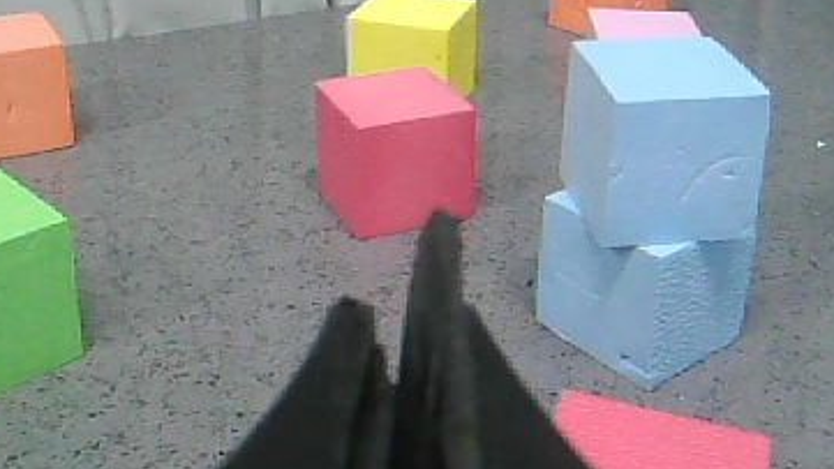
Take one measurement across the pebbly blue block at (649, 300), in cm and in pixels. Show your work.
True size ≈ 8.6 cm
Edge pixels: (536, 274), (743, 323)
Size in pixels = sqrt((743 - 536)^2 + (323 - 274)^2) = 213 px
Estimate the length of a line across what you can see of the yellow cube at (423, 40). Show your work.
True size ≈ 7.8 cm
Edge pixels: (348, 32), (476, 47)
Size in pixels = sqrt((476 - 348)^2 + (47 - 32)^2) = 129 px
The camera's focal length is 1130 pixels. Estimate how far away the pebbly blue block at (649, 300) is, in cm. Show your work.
Distance from the camera = focal length * true size / size in pixels = 1130 * 8.6 / 213 = 45.6 cm
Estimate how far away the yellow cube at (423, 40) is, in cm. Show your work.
Distance from the camera = focal length * true size / size in pixels = 1130 * 7.8 / 129 = 68.3 cm
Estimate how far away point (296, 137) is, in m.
0.640
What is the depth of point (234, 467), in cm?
8.5
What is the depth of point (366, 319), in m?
0.120
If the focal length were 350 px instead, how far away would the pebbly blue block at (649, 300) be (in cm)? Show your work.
Distance from the camera = focal length * true size / size in pixels = 350 * 8.6 / 213 = 14.1 cm
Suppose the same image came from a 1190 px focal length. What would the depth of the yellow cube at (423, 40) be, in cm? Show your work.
Distance from the camera = focal length * true size / size in pixels = 1190 * 7.8 / 129 = 72.0 cm
